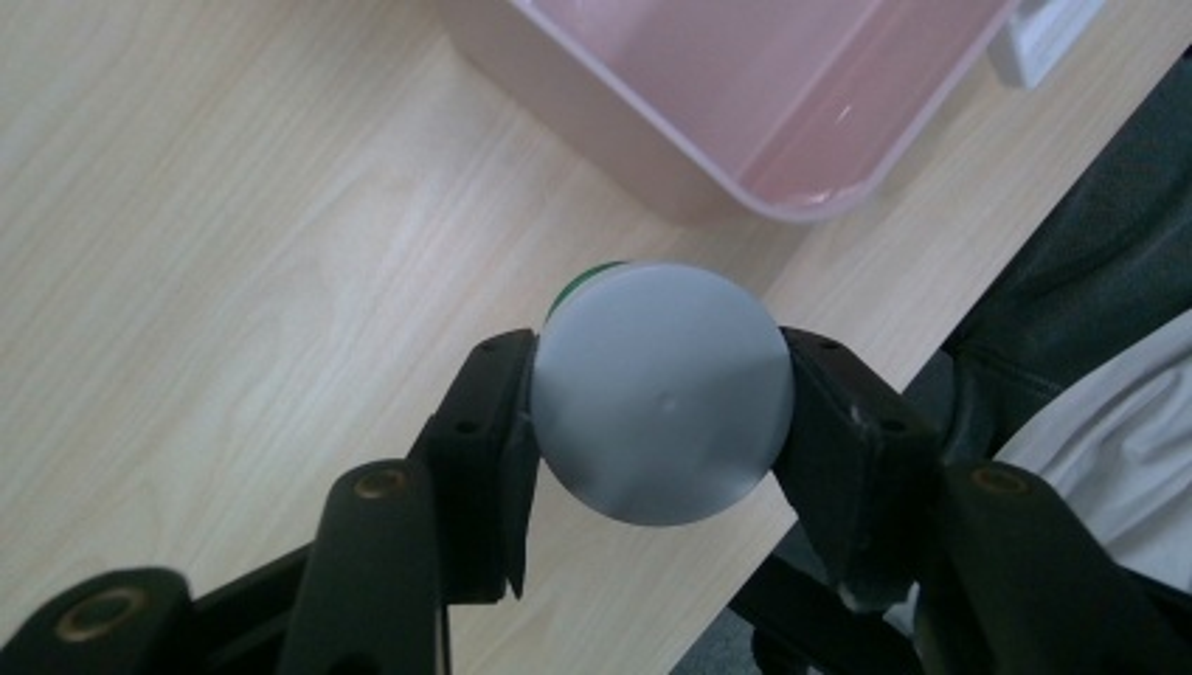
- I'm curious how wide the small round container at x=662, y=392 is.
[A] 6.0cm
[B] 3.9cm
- B
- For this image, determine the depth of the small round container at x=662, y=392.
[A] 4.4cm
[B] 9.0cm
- B
